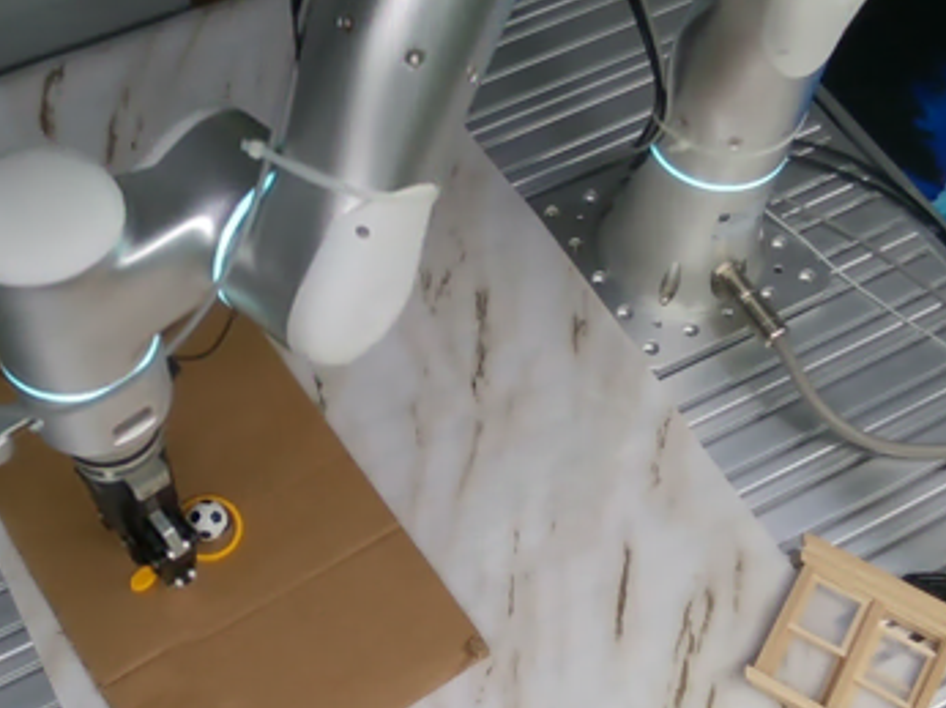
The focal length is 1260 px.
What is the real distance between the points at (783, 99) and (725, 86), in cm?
4.8
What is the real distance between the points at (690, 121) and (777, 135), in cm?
7.2
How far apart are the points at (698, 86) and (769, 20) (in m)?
0.098
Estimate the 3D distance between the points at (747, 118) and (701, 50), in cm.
6.6
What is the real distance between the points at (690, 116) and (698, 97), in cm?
2.1
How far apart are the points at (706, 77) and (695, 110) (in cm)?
3.3
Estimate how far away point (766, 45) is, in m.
0.935
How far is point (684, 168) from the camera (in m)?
1.071
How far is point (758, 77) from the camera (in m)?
0.966
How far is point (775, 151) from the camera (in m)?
1.049
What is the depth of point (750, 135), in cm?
102.0
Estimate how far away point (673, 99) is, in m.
1.035
